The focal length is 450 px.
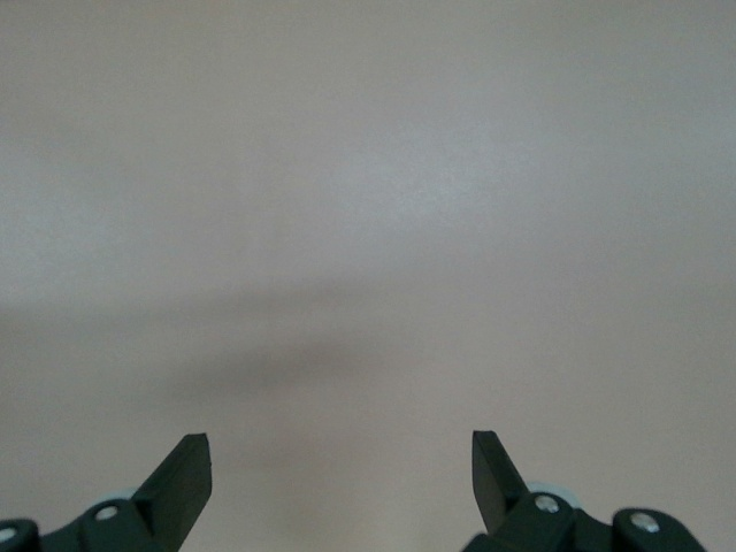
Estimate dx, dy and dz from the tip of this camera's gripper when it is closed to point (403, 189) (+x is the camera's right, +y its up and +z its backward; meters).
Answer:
(0.053, 0.177, -0.428)

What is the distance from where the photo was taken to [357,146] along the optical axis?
58.5 centimetres

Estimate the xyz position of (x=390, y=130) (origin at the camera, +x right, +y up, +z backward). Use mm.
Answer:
(26, 193, -583)

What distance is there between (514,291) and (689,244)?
0.25 m

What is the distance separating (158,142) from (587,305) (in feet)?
2.03

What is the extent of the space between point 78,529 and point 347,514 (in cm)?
61.8

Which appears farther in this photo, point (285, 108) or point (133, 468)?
point (133, 468)

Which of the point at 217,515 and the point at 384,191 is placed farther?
the point at 217,515

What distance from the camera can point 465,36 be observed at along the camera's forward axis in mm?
569

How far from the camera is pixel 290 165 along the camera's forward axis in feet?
1.93

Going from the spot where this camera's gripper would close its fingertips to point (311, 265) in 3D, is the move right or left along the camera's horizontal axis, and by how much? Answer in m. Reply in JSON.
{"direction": "left", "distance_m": 0.070}

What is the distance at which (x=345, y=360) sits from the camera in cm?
61.8

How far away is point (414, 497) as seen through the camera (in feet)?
2.11

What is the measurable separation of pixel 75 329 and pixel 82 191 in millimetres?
190

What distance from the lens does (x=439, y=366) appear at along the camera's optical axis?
0.62 m

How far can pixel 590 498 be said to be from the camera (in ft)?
2.11

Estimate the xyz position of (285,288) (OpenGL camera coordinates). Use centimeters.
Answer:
(-11.6, -1.4, -60.7)

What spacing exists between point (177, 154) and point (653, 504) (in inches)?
32.83

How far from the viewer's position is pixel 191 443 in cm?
13.9

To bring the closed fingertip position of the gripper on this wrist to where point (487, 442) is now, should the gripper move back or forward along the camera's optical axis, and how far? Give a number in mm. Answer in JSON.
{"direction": "back", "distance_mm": 26}

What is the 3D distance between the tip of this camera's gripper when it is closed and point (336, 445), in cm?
50.3

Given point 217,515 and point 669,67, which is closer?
point 669,67

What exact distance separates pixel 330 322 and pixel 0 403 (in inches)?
18.93

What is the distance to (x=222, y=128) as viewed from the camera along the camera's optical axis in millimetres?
582

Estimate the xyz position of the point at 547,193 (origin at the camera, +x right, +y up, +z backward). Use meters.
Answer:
(0.236, 0.112, -0.592)
